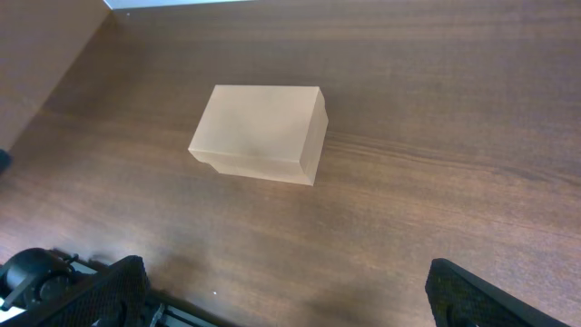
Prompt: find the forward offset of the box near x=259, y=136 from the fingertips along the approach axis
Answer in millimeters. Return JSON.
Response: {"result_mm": 357}

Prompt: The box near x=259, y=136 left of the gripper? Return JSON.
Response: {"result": true}

